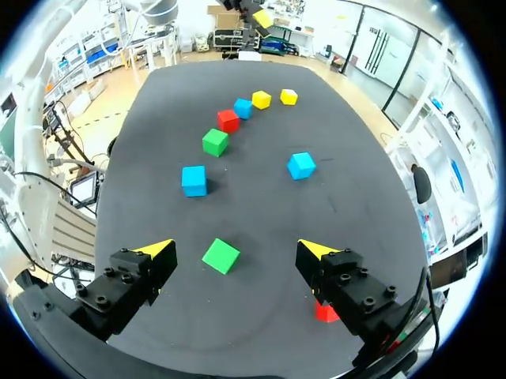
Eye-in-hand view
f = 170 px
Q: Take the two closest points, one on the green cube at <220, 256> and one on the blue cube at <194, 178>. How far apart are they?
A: 6.8 centimeters.
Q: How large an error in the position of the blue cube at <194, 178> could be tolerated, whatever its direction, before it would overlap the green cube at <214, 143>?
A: 4.5 centimeters.
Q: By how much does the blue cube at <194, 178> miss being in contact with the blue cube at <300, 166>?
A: 12.7 centimeters.
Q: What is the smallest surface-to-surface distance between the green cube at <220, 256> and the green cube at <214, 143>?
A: 13.6 centimeters.
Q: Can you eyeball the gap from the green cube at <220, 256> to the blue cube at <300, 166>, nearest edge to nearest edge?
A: 14.2 centimeters.
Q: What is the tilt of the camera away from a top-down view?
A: 30°.
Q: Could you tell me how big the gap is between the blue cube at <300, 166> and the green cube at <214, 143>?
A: 10.2 centimeters.
